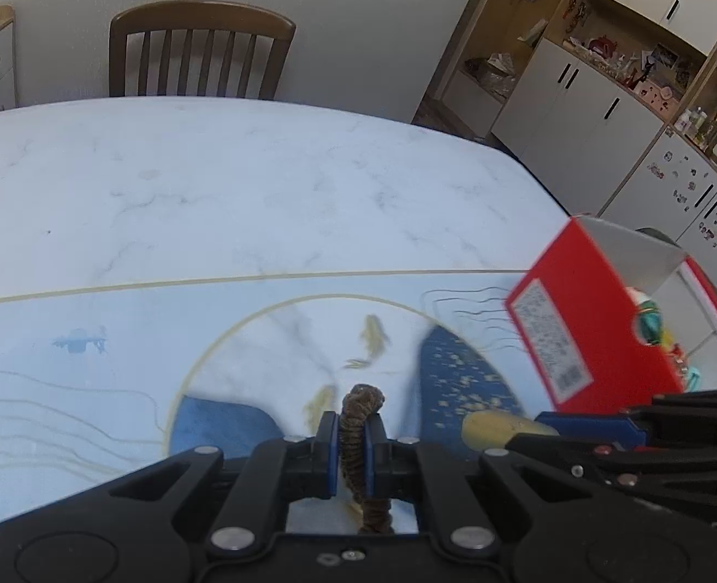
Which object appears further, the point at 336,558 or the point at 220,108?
the point at 220,108

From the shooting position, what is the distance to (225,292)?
0.266m

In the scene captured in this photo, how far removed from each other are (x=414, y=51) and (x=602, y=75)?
1361 mm

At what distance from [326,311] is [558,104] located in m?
2.393

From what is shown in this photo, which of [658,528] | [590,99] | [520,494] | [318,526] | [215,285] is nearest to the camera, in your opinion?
[658,528]

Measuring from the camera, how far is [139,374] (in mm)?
207

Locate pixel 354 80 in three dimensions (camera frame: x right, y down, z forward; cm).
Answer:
(-1.3, -67.5, 117.6)

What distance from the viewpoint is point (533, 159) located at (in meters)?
2.254

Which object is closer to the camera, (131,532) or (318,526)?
(131,532)

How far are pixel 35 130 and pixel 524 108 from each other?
2576mm

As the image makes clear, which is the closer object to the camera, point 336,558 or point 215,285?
point 336,558

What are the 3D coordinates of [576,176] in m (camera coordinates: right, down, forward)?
(1.220, -0.672, 2.002)

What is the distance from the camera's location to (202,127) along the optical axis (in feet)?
1.299

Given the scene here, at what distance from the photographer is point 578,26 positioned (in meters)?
1.962

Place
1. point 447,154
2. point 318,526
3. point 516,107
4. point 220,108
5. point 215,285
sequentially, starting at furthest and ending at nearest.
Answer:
point 516,107
point 447,154
point 220,108
point 215,285
point 318,526

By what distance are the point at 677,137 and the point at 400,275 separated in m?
2.002

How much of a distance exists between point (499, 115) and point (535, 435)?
108.09 inches

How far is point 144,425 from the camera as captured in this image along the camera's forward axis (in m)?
0.190

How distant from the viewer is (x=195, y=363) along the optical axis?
0.739 feet

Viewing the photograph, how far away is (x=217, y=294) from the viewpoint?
26.3cm

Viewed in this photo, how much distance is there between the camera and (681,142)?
140.1 cm

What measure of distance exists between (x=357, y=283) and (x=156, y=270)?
0.490ft

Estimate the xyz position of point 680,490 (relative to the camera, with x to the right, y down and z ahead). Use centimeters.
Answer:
(9.3, 5.4, 7.8)
